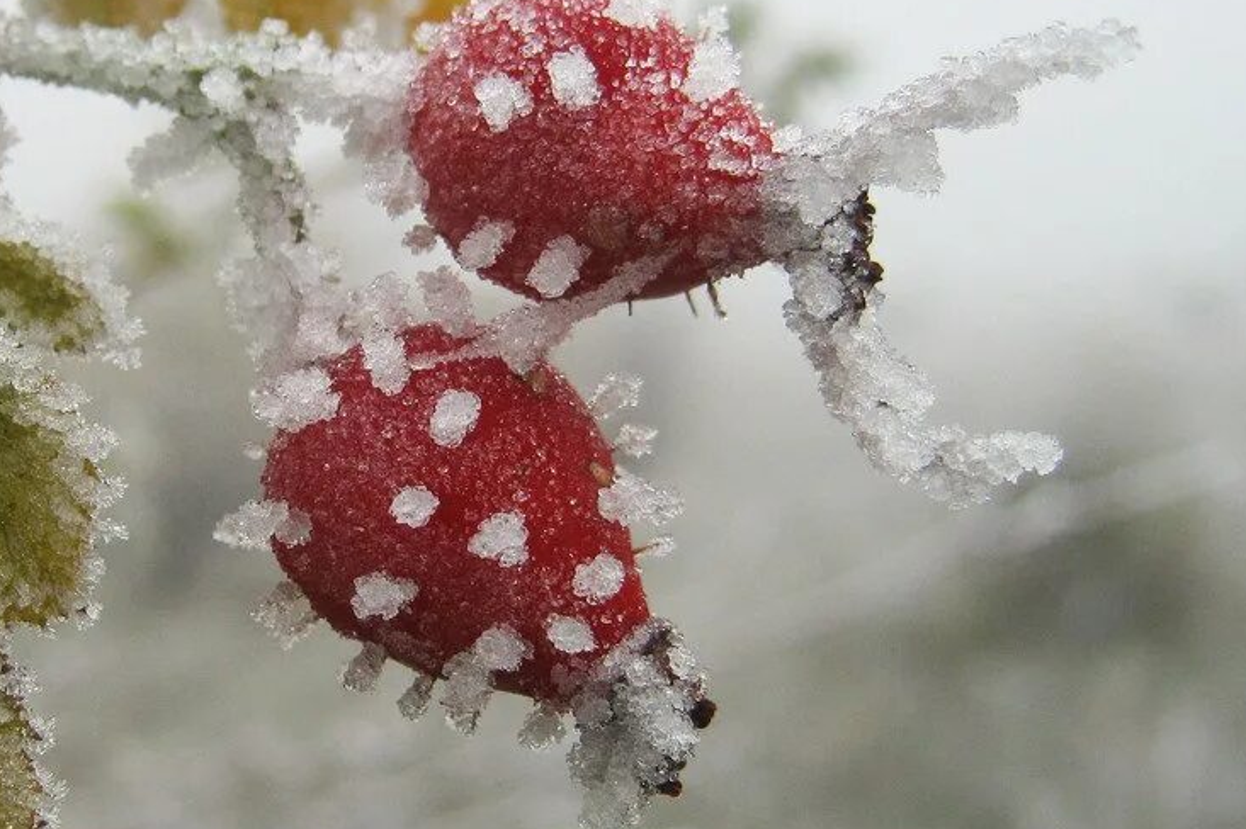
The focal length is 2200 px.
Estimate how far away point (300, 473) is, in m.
0.079
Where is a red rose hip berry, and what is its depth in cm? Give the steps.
Pixel: (478, 552)
Edges: (311, 366), (679, 785)
Size in the image = √((679 − 311)² + (785 − 366)²) = 558 px
Actual size ≈ 2.0 cm
Distance = focal length × actual size / size in the image = 2200 × 2.0 / 558 = 7.9 cm
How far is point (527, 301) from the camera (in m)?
0.080
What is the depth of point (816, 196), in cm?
7.6
